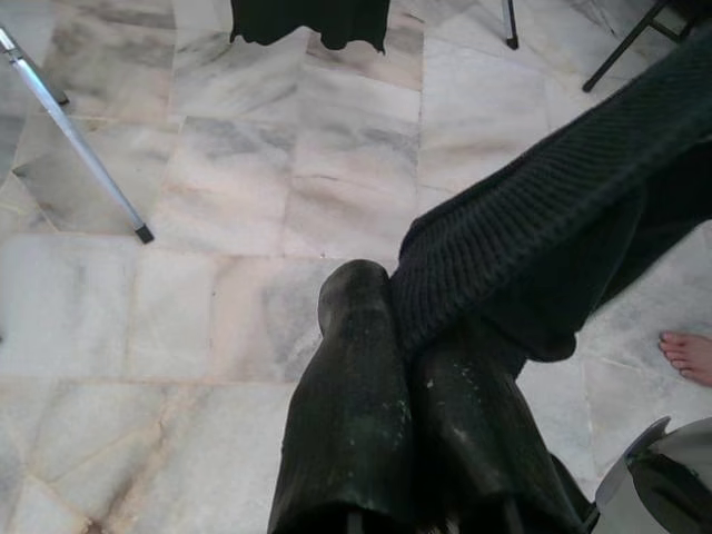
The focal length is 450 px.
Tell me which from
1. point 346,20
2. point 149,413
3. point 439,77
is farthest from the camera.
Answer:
point 439,77

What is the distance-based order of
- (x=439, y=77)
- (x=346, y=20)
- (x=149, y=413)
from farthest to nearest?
(x=439, y=77)
(x=346, y=20)
(x=149, y=413)

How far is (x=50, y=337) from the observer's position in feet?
2.457

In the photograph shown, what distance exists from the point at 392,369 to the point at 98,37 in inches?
52.46

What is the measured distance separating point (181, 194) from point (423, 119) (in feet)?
1.809

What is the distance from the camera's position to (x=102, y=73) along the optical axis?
3.347 feet

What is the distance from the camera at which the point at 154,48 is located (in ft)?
3.512

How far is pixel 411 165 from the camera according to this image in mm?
960

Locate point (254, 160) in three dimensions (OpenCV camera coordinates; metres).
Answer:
(-0.215, -0.230, 0.933)

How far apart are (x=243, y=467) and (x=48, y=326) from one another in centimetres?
41.1

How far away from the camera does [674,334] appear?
82.1 centimetres

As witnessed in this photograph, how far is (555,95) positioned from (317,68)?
0.584m

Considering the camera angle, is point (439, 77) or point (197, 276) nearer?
point (197, 276)

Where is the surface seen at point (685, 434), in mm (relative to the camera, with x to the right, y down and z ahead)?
(254, 126, 346)

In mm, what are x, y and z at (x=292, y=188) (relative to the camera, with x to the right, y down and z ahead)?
(-132, -167, 911)

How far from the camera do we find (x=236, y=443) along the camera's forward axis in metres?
0.716

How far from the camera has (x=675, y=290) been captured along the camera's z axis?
2.867ft

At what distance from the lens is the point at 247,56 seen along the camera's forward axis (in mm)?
1074

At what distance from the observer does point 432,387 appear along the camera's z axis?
0.060m

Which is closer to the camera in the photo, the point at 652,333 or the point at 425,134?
the point at 652,333

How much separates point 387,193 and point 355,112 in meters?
0.226

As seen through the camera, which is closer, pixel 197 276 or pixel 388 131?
pixel 197 276

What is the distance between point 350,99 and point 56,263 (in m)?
0.690
